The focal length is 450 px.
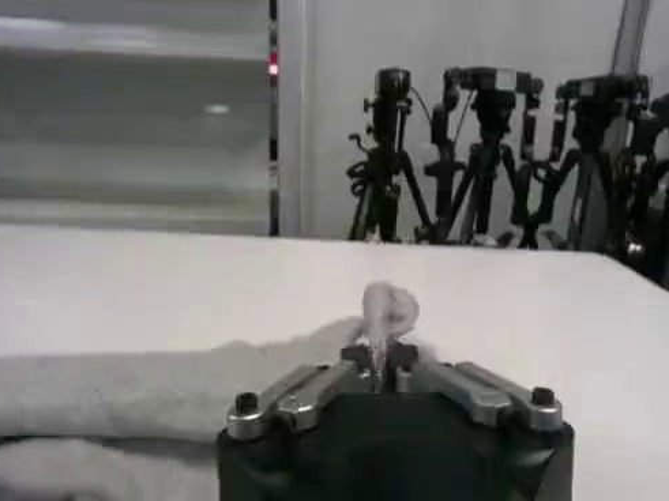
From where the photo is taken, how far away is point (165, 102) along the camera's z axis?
1289 mm

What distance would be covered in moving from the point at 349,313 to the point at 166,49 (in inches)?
31.14

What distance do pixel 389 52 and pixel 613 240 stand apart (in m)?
0.889

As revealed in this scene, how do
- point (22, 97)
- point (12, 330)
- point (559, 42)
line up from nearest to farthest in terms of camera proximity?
point (12, 330) < point (22, 97) < point (559, 42)

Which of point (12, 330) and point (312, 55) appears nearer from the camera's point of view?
point (12, 330)

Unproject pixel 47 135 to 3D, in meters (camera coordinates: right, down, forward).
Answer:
(-0.796, -0.318, 1.314)

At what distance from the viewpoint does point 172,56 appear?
0.944 meters

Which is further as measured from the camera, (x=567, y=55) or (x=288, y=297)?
(x=567, y=55)

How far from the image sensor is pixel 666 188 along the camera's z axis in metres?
1.116

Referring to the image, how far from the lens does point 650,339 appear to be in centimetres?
34.4

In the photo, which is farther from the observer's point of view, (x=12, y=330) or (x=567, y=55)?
(x=567, y=55)

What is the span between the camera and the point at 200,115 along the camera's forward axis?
1294mm

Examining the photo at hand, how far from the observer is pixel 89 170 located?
1.338 m

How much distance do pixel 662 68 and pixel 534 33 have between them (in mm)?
472

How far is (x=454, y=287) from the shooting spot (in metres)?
0.450

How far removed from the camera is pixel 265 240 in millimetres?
606

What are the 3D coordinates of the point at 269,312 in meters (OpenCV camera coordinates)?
(-0.055, 0.053, 0.391)

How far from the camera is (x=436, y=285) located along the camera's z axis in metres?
0.458

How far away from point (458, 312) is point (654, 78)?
5.257 ft

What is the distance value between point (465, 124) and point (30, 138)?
1270mm

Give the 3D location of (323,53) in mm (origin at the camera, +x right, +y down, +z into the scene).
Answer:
(-32, -616, 1431)

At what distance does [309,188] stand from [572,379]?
50.17 inches

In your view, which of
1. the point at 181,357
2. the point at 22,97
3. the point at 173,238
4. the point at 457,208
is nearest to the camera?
the point at 181,357
